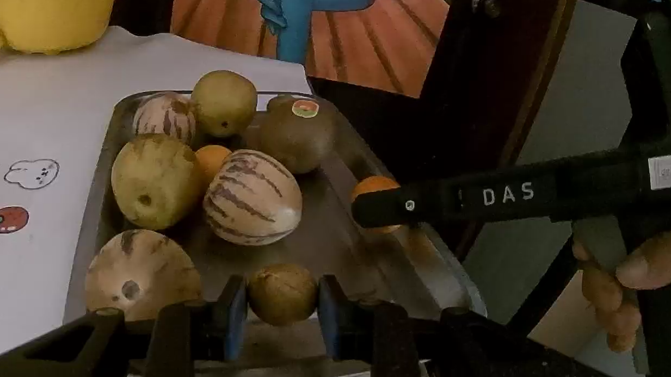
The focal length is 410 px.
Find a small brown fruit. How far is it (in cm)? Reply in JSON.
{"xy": [282, 293], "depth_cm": 15.0}
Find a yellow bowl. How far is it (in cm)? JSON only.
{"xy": [53, 16], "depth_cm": 40.1}
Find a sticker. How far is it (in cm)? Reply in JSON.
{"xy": [305, 109], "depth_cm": 28.1}
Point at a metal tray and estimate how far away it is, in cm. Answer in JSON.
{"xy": [344, 241], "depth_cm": 24.2}
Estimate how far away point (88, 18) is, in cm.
44.2
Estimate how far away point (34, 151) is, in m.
0.265
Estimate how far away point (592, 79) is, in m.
0.534
